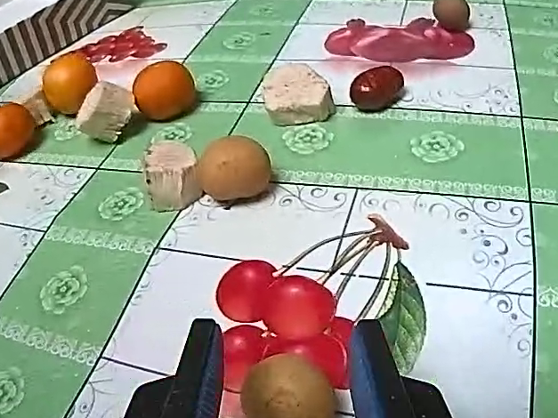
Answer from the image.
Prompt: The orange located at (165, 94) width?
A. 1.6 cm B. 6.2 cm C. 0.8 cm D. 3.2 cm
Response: D

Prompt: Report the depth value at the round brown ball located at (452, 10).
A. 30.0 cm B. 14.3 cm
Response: A

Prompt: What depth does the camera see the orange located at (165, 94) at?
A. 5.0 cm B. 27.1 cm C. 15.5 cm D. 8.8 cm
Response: B

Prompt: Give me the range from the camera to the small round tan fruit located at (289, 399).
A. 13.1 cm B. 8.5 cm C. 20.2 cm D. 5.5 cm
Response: A

